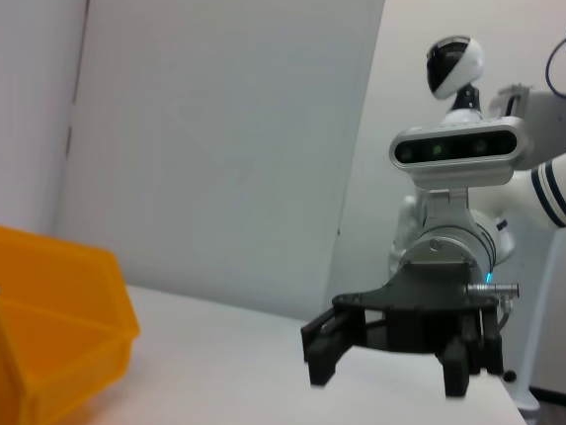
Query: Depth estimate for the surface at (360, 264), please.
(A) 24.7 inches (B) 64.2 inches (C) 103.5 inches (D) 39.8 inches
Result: C
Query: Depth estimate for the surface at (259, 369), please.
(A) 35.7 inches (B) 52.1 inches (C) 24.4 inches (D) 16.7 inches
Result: C
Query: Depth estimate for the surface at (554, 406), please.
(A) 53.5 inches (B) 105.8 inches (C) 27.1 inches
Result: B
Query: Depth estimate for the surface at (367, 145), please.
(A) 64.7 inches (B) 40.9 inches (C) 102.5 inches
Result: C
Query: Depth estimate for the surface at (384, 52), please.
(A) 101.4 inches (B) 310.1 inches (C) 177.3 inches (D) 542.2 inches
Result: A
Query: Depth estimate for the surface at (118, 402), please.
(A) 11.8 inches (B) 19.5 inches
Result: B
